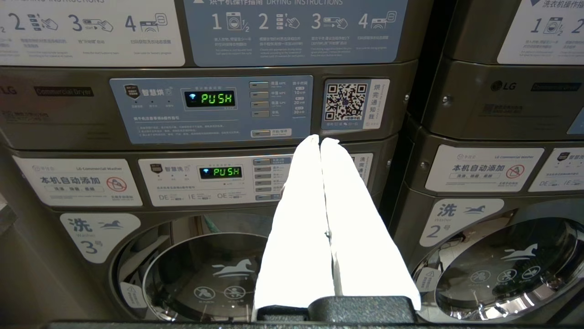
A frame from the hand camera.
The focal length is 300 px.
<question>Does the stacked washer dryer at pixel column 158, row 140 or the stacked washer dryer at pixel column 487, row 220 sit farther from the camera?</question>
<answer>stacked washer dryer at pixel column 487, row 220</answer>
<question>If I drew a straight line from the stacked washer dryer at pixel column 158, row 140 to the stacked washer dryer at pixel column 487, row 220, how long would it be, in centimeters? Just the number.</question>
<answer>70</answer>
